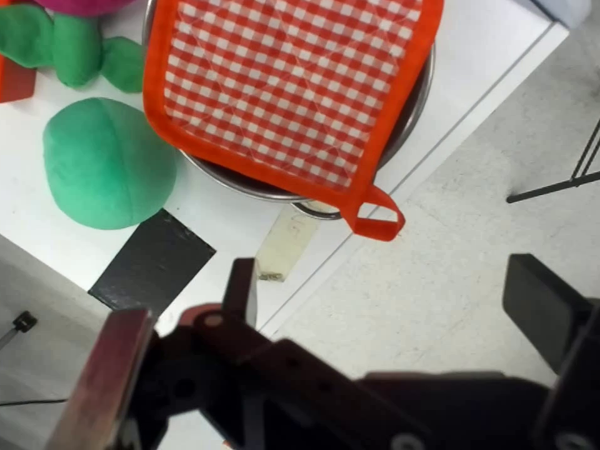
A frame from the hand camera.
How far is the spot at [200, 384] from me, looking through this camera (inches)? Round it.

roughly 5 in

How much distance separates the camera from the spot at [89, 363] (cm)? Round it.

roughly 10 cm

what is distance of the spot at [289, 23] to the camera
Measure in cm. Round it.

roughly 19 cm

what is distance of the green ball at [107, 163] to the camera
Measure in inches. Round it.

roughly 9 in

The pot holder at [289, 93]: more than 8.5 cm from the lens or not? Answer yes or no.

yes

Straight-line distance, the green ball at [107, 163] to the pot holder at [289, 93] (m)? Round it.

roughly 0.09 m

